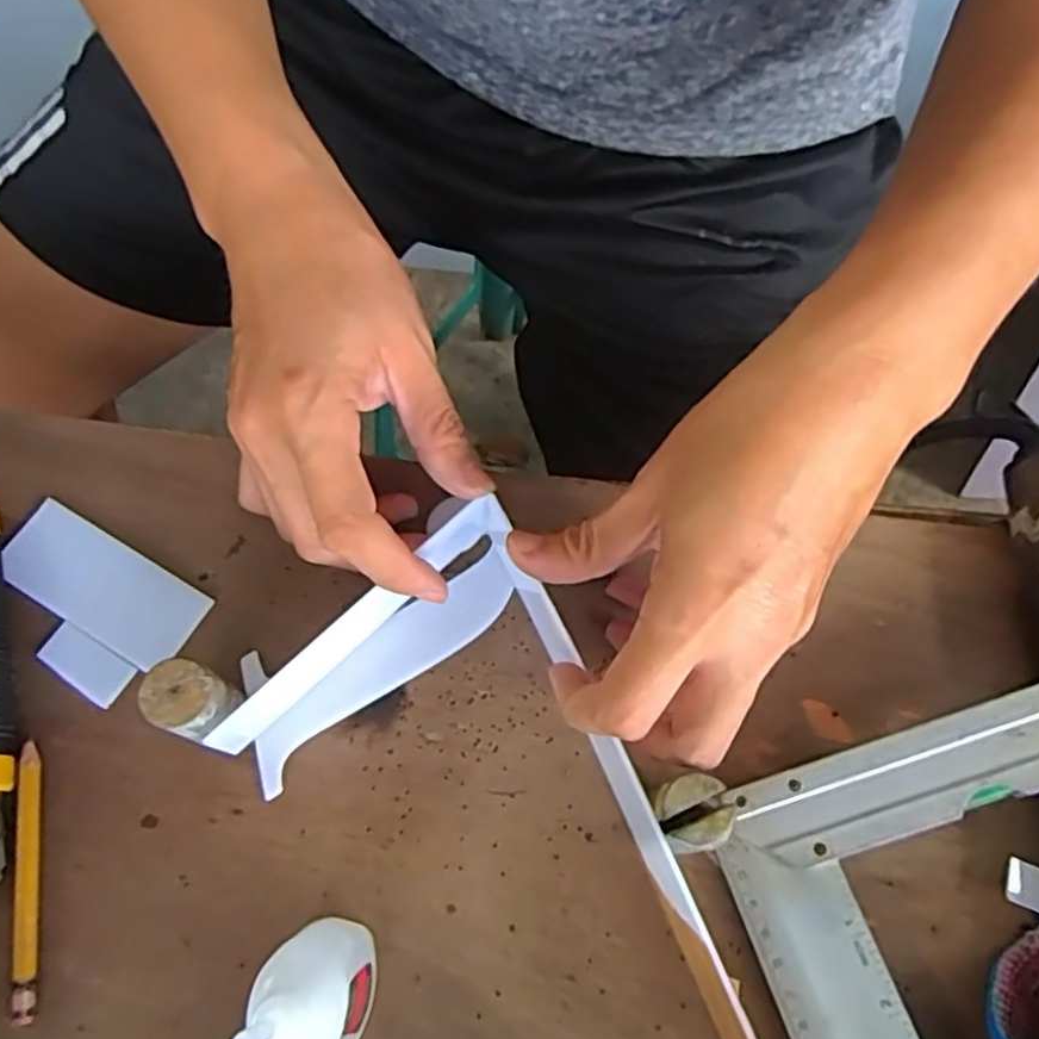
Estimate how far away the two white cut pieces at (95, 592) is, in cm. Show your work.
Opposite edges: (14, 534), (175, 656)
Physical span across the line of sight ~ 8.6 cm
Span in the image = sqrt((175 - 14)**2 + (656 - 534)**2) = 202 px
Focal length ~ 800 px
Distance = focal length * physical span / span in the image = 800 * 8.6 / 202 = 34.1 cm
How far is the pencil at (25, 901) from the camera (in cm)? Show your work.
Opposite edges: (29, 741), (23, 1024)
Physical span across the line of sight ~ 10.5 cm
Span in the image = sqrt((29 - 23)**2 + (1024 - 741)**2) = 283 px
Distance = focal length * physical span / span in the image = 800 * 10.5 / 283 = 29.7 cm
